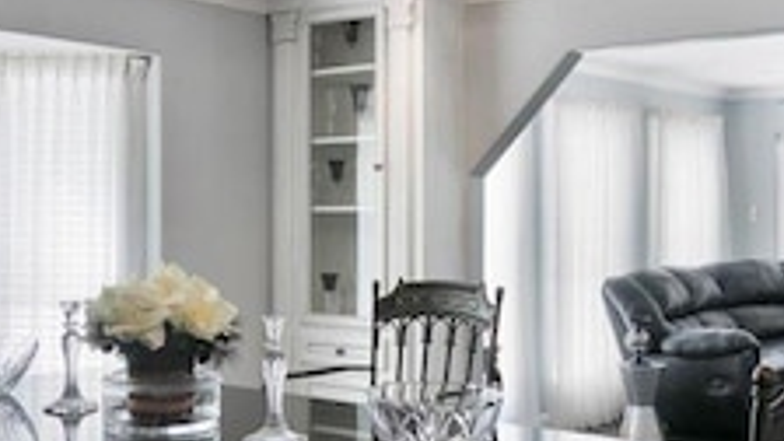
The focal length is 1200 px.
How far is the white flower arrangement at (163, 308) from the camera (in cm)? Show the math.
Opposite edges: (87, 304), (239, 321)
Actual span ≈ 31.4 cm
Apparent span = √((239 - 87)² + (321 - 304)²) = 153 px
Depth = focal length × actual span / apparent span = 1200 × 31.4 / 153 = 246.3 cm
